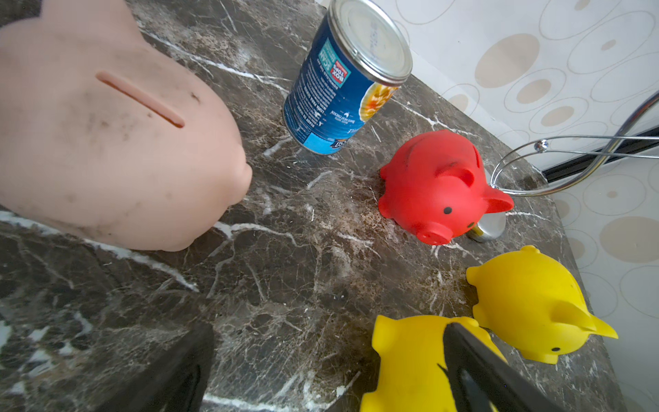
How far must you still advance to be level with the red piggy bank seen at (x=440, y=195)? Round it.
approx. 0.13 m
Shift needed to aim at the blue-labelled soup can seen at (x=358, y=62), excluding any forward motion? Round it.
0.02 m right; 0.10 m up
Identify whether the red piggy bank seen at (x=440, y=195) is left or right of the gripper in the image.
right
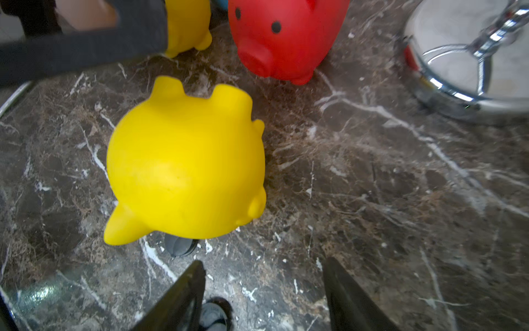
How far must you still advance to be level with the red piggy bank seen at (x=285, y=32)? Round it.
approx. 0.11 m
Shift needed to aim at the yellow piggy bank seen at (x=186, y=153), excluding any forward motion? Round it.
0.04 m left; 0.05 m up
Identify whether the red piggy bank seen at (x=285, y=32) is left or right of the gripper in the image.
right
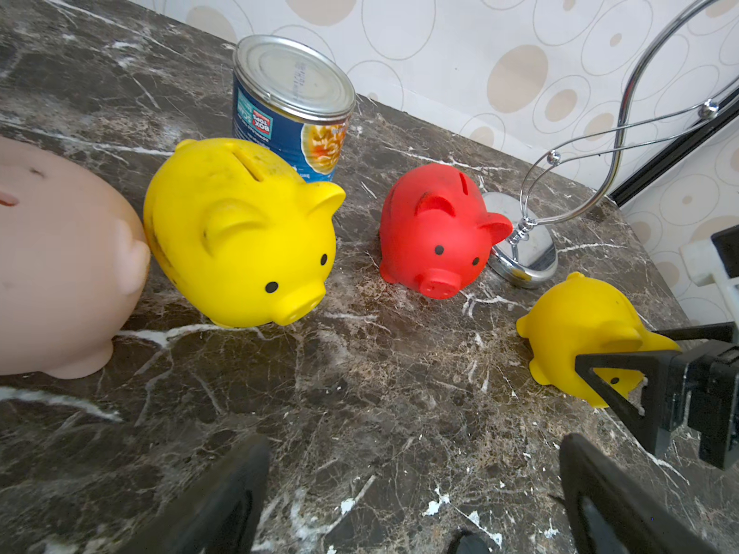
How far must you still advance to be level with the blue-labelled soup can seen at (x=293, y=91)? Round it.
approx. 0.18 m
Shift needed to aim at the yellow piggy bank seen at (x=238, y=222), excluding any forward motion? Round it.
0.08 m left; 0.04 m up
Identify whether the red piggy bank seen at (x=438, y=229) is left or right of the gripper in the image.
right
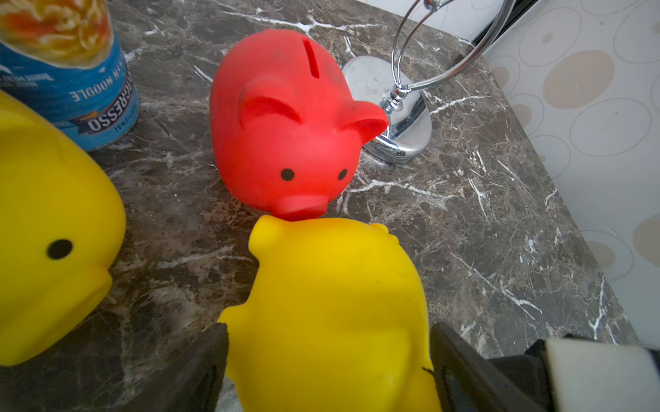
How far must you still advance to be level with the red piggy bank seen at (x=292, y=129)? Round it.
approx. 0.06 m
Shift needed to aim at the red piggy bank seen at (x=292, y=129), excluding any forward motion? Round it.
0.02 m left; 0.07 m up
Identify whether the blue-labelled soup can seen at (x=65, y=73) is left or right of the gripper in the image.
left
